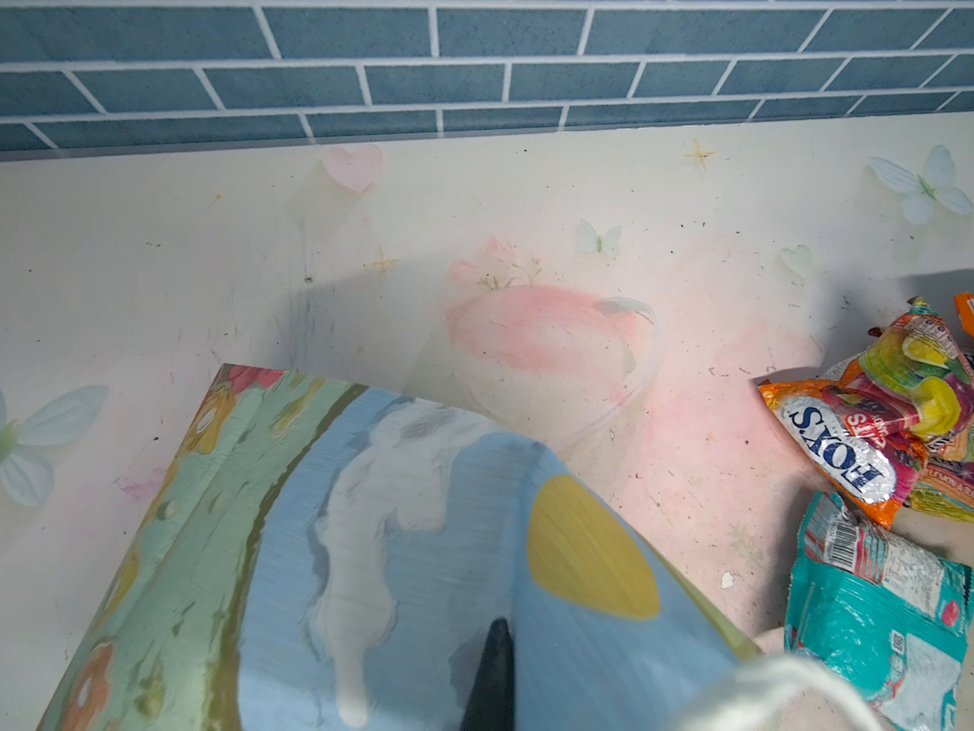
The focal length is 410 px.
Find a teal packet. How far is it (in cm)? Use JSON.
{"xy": [878, 600], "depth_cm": 28.5}
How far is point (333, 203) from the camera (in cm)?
35.9
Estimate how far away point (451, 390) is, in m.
0.332
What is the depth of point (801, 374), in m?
0.368
